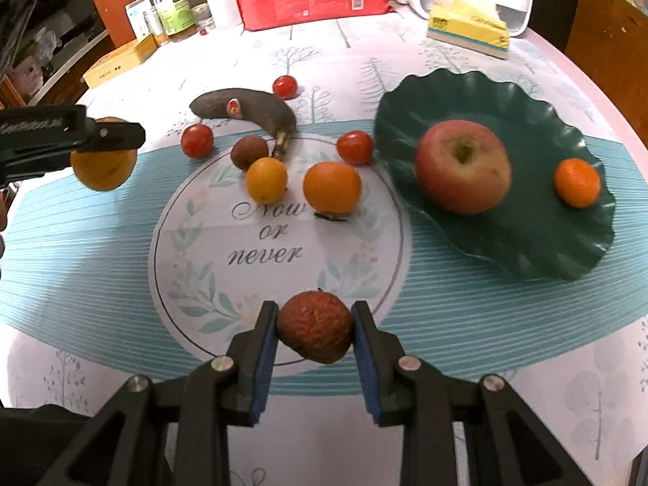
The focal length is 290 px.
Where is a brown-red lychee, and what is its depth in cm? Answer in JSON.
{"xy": [315, 327], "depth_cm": 10.0}
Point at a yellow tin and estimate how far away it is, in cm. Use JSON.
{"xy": [121, 62], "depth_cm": 45.0}
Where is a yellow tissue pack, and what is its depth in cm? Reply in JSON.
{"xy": [467, 29], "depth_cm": 30.9}
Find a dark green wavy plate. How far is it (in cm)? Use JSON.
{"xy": [523, 240], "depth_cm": 16.6}
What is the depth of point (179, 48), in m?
0.47
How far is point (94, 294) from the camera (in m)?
0.20
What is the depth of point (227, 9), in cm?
44.2
